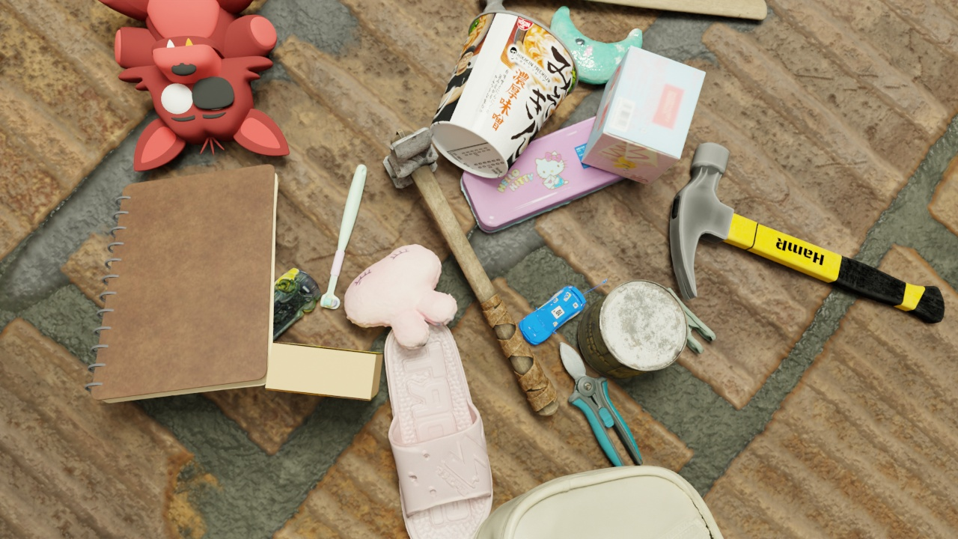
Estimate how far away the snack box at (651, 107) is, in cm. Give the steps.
Edge pixels: (665, 57), (623, 177)
Physical size ~ 12.6 cm
Apparent size = sqrt((665 - 623)**2 + (177 - 57)**2) = 127 px
Focal length ~ 690 px
Distance from the camera = focal length * physical size / apparent size = 690 * 12.6 / 127 = 68.5 cm
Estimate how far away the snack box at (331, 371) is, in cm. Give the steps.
Edge pixels: (268, 365), (380, 377)
Physical size ~ 10.6 cm
Apparent size = sqrt((380 - 268)**2 + (377 - 365)**2) = 113 px
Distance from the camera = focal length * physical size / apparent size = 690 * 10.6 / 113 = 64.7 cm
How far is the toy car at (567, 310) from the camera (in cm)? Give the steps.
Edge pixels: (526, 341), (605, 279)
Physical size ~ 10.2 cm
Apparent size = sqrt((605 - 526)**2 + (341 - 279)**2) = 100 px
Distance from the camera = focal length * physical size / apparent size = 690 * 10.2 / 100 = 70.4 cm
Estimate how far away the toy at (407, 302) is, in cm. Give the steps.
Edge pixels: (352, 323), (433, 251)
Physical size ~ 10.7 cm
Apparent size = sqrt((433 - 352)**2 + (323 - 251)**2) = 108 px
Distance from the camera = focal length * physical size / apparent size = 690 * 10.7 / 108 = 68.4 cm
